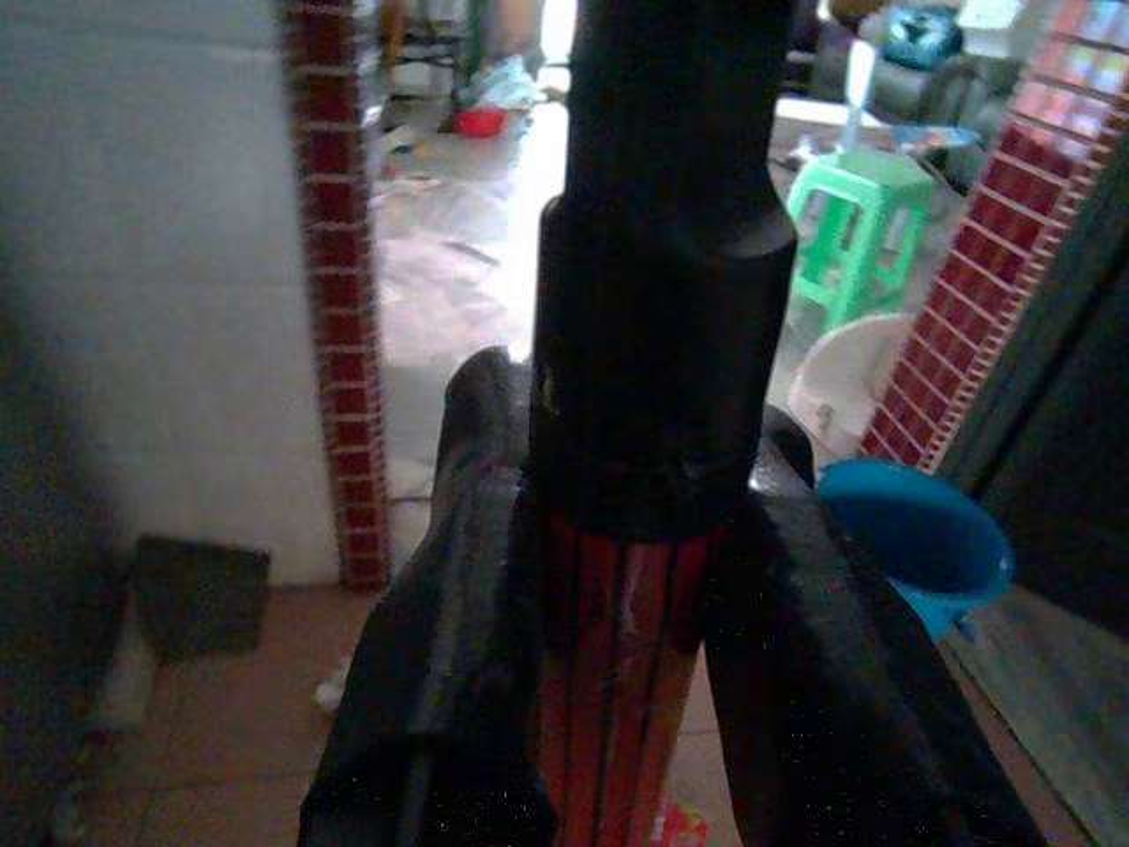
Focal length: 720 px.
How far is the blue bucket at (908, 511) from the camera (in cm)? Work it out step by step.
True span ≈ 25.0 cm
Edges: (866, 459), (983, 605)
Apparent span = √((983 − 866)² + (605 − 459)²) = 187 px
Distance from the camera = focal length × true span / apparent span = 720 × 25.0 / 187 = 96.3 cm
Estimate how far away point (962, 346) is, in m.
1.03
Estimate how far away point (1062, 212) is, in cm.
88.1
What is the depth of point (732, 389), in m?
0.07
